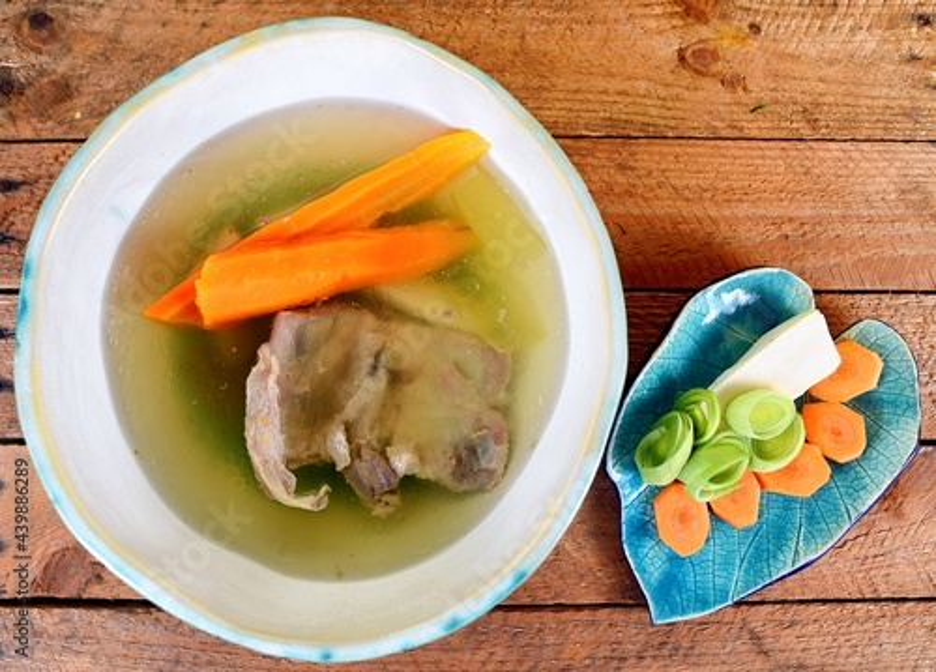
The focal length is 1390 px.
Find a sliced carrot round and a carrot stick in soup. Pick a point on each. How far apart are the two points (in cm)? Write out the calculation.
Sliced carrot round: at (680, 519), depth ≈ 58.6 cm
Carrot stick in soup: at (347, 206), depth ≈ 57.2 cm
Difference across the image ≈ 19.1 cm
Depth difference = 58.6 − 57.2 = 1.4 cm
Straight-line distance = √(difference across the image² + depth difference²) = √(19.1² + 1.4²) = 19.2 cm
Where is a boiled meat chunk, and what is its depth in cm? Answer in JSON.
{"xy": [375, 405], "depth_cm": 57.3}
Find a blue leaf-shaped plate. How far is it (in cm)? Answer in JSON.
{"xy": [779, 515], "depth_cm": 60.6}
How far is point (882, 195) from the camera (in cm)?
62.2
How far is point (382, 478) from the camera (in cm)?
56.5
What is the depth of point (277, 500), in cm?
56.5
